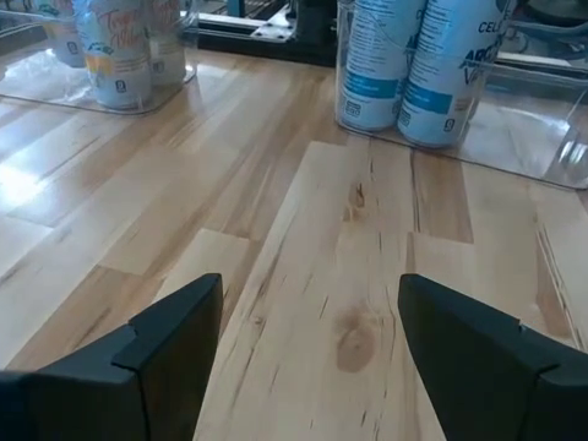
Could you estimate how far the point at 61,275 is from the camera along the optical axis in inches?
8.53

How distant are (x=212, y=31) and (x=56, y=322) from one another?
46.4 centimetres

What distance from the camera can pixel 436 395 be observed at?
0.088 metres

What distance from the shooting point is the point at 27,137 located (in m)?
0.327

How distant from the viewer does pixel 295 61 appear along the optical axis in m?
0.517

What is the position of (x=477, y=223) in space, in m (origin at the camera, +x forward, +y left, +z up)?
(0.281, -0.128, -0.002)

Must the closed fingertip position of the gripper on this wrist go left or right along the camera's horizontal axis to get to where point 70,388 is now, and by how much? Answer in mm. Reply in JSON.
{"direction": "left", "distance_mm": 31}

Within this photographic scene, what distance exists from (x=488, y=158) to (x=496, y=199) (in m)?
0.057

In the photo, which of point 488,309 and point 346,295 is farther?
point 346,295

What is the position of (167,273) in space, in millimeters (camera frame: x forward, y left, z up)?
(224, 73, -30)

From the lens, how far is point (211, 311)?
3.63 inches

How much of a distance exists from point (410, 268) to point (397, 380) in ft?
0.250

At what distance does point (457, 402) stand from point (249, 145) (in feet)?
0.962

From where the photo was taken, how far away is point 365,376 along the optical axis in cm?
18.5

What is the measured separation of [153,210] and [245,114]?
0.537ft

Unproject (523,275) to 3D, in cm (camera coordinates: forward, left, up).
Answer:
(24.4, -13.9, -3.3)

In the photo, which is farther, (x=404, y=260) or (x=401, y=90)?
(x=401, y=90)

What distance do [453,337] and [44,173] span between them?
0.309m

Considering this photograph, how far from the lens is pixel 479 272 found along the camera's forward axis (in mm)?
243

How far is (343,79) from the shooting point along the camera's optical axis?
35.4 cm

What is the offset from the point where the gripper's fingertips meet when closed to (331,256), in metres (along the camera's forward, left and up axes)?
(0.136, -0.016, -0.002)

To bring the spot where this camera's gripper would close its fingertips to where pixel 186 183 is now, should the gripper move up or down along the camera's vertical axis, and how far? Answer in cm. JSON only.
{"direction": "up", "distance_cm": 4.8}

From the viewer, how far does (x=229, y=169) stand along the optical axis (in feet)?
1.022

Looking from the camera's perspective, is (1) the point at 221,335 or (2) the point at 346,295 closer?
(1) the point at 221,335

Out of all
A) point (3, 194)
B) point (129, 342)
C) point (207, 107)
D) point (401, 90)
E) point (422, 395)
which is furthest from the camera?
point (207, 107)

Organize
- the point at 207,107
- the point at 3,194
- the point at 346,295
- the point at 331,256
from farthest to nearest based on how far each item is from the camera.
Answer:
1. the point at 207,107
2. the point at 3,194
3. the point at 331,256
4. the point at 346,295

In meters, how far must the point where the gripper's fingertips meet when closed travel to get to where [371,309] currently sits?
0.115
